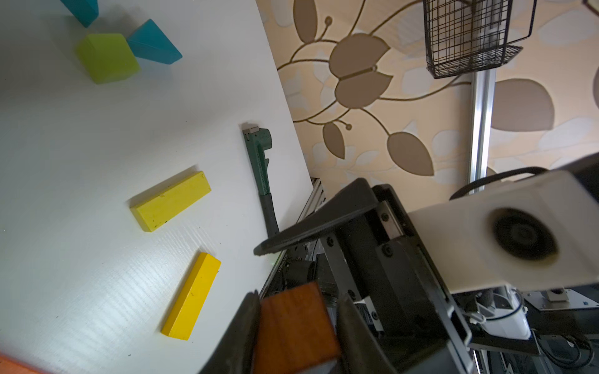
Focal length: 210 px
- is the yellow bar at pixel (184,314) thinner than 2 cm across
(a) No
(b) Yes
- (a)
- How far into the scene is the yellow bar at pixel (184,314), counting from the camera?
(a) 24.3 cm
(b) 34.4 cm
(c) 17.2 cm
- (a)
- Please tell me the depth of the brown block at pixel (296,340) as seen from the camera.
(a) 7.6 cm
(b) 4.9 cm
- (a)
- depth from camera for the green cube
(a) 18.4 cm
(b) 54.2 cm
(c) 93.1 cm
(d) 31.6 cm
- (a)
